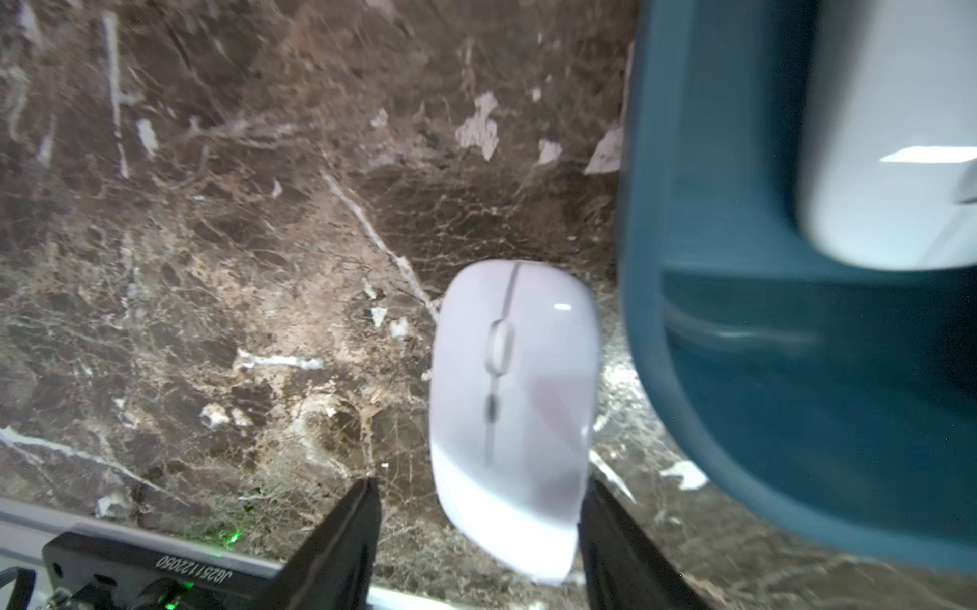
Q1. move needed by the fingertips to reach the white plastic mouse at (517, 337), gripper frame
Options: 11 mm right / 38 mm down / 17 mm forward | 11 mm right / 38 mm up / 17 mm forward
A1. 11 mm right / 38 mm up / 17 mm forward

